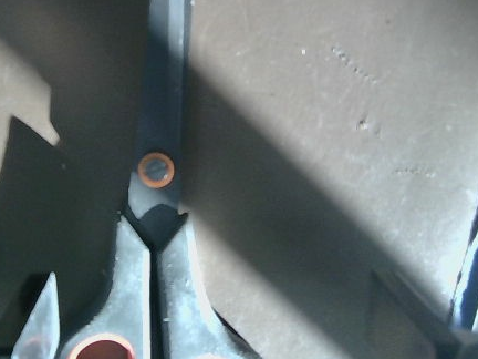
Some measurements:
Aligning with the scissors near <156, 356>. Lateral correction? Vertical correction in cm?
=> left 1.7 centimeters and down 2.6 centimeters
